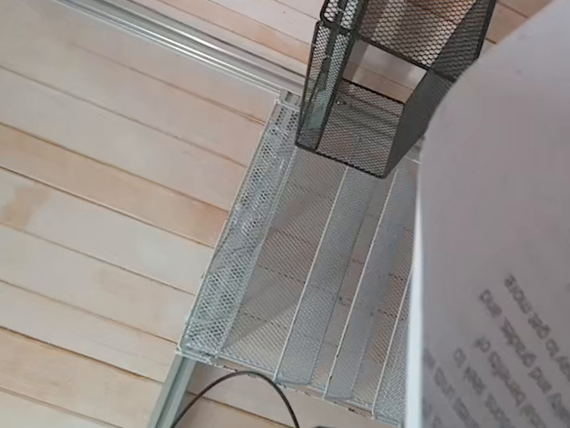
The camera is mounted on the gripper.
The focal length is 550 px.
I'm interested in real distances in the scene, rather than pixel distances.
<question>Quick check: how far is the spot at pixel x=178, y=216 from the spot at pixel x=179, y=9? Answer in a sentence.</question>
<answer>In the real scene, the spot at pixel x=178, y=216 and the spot at pixel x=179, y=9 are separated by 28.5 centimetres, point to point.</answer>
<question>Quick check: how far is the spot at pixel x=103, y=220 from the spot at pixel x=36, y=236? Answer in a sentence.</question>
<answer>In the real scene, the spot at pixel x=103, y=220 and the spot at pixel x=36, y=236 are separated by 8.7 centimetres, point to point.</answer>
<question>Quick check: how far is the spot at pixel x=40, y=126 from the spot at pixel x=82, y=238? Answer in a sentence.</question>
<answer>In the real scene, the spot at pixel x=40, y=126 and the spot at pixel x=82, y=238 are separated by 16.7 centimetres, point to point.</answer>
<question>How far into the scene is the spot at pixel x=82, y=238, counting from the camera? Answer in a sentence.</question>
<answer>Relative to the camera, the spot at pixel x=82, y=238 sits at a depth of 85.3 centimetres.</answer>
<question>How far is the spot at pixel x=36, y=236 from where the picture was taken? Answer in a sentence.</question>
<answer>Looking through the camera, the spot at pixel x=36, y=236 is about 85.4 centimetres away.</answer>
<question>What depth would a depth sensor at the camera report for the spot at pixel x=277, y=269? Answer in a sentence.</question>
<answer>From where the picture was taken, the spot at pixel x=277, y=269 is about 84.3 centimetres away.</answer>
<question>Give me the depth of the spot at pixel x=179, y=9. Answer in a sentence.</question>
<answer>From where the picture was taken, the spot at pixel x=179, y=9 is about 82.8 centimetres away.</answer>
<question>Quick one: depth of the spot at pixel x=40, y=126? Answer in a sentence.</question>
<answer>The camera depth at the spot at pixel x=40, y=126 is 87.3 centimetres.</answer>
